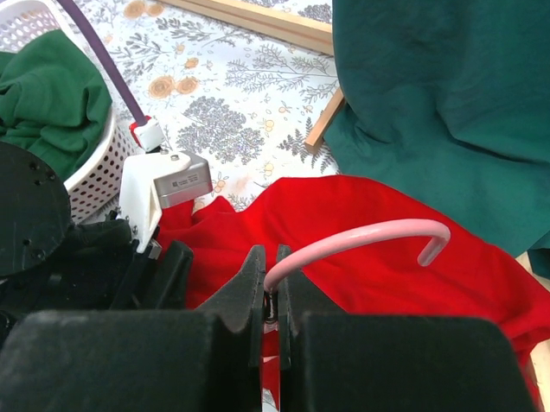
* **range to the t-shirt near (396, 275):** 28.0 centimetres.
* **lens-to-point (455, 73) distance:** 25.0 centimetres.
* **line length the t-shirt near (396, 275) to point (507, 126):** 15.0 centimetres.
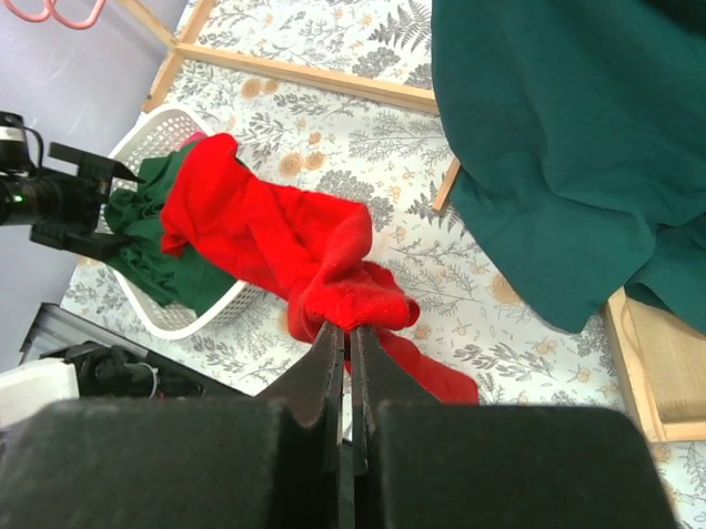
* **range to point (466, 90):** 36.7 centimetres.
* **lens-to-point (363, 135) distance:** 63.3 centimetres.
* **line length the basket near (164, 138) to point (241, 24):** 26.1 centimetres.
